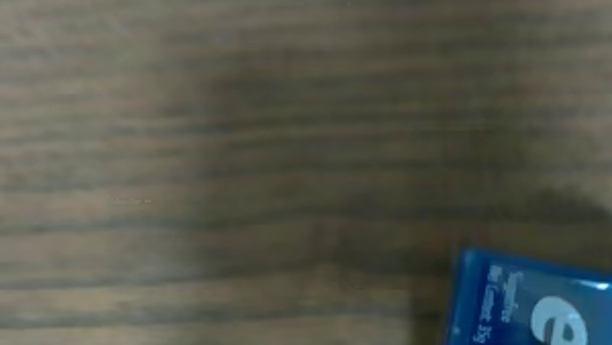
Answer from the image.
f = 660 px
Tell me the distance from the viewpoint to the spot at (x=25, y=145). 0.164 m
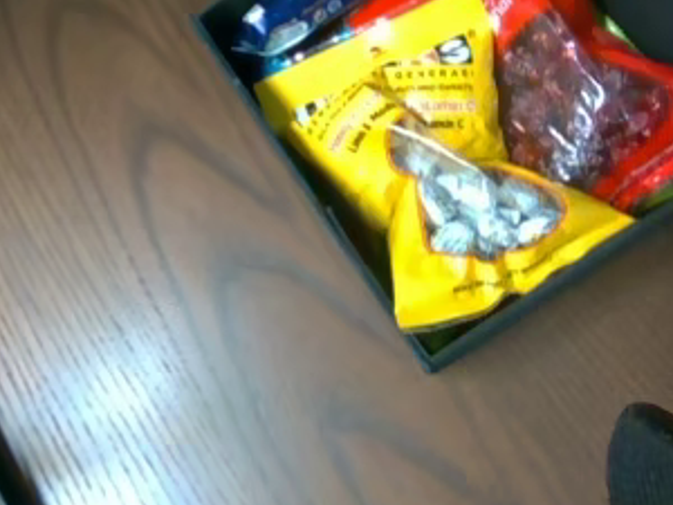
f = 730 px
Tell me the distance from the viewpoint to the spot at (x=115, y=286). 0.404 m
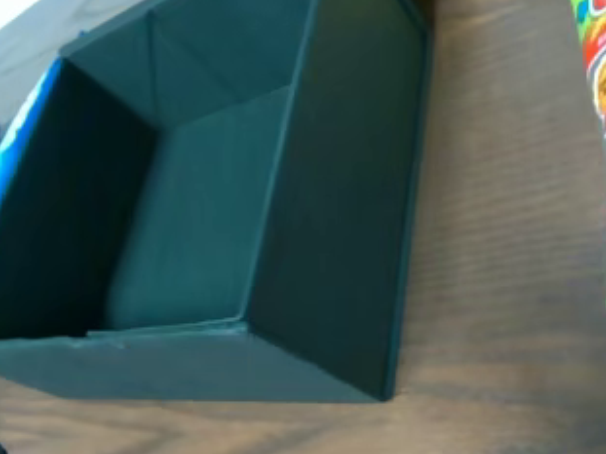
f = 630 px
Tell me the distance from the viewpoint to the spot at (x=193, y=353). 0.204 m
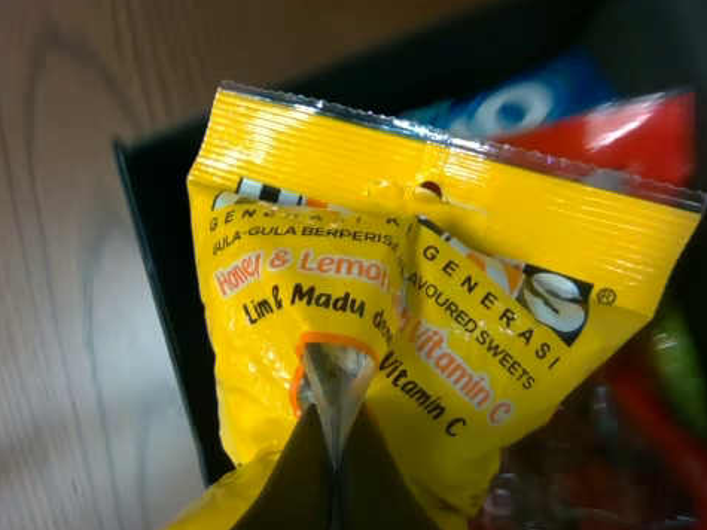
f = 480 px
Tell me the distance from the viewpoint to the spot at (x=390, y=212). 0.112 m
